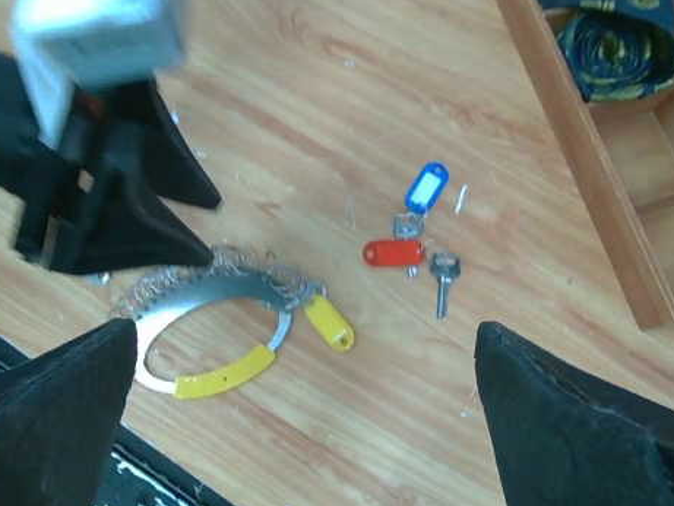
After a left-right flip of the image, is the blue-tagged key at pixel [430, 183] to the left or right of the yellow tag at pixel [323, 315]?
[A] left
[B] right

[A] left

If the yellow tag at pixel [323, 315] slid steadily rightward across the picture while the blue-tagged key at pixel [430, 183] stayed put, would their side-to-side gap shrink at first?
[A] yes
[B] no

[A] yes

